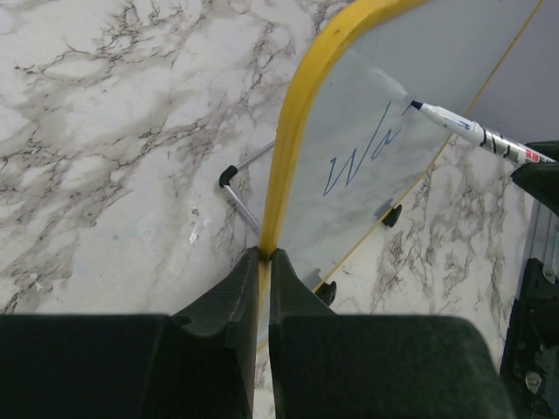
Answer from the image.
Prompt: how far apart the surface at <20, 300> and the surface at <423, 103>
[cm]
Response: The distance is about 30.6 cm.

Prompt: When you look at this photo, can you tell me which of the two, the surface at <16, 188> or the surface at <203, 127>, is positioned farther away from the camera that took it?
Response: The surface at <203, 127>, it's more distant.

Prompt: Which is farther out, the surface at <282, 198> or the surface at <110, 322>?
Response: The surface at <282, 198> is farther.

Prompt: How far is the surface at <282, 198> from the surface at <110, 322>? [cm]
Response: Roughly 8.2 cm in a straight line.

